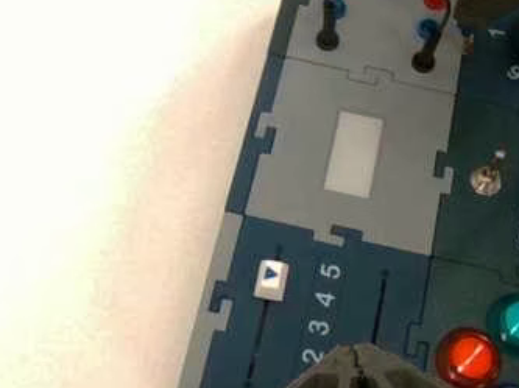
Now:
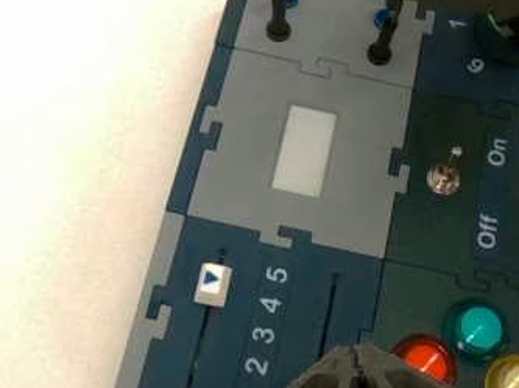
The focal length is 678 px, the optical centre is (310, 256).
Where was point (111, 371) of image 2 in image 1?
[167, 363]
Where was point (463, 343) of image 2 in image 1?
[507, 335]
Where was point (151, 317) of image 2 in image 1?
[214, 310]
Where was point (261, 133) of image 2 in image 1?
[312, 137]
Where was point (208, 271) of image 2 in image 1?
[267, 267]
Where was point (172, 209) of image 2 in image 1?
[230, 209]
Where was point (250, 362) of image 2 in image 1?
[307, 352]
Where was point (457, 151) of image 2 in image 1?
[500, 154]
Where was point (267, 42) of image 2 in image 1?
[317, 52]
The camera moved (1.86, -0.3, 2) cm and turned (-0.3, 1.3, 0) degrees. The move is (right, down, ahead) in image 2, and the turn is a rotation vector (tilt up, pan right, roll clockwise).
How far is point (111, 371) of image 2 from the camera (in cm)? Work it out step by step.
Same point in image 1: (167, 363)
Lens distortion: small
Corrected for the turn = (167, 363) rotated by (0.3, -1.3, 0) degrees = (151, 360)
Shift in x = 151 - 111 = 40 px
Pixels from centre = 151 - 310 = -159 px
Depth = (focal length · move right - pixels from centre · move ahead) / shift = (678 · 1.86 - (-159) · 2) / 40 = (1261.08 - (-318)) / 40 = 1579.08 / 40 = 39.5 cm
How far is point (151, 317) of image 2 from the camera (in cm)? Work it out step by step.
Same point in image 1: (214, 310)
Lens distortion: small
Corrected for the turn = (214, 310) rotated by (0.3, -1.3, 0) degrees = (198, 307)
Shift in x = 198 - 151 = 47 px
Pixels from centre = 198 - 310 = -112 px
Depth = (focal length · move right - pixels from centre · move ahead) / shift = (678 · 1.86 - (-112) · 2) / 47 = (1261.08 - (-224)) / 47 = 1485.08 / 47 = 31.6 cm
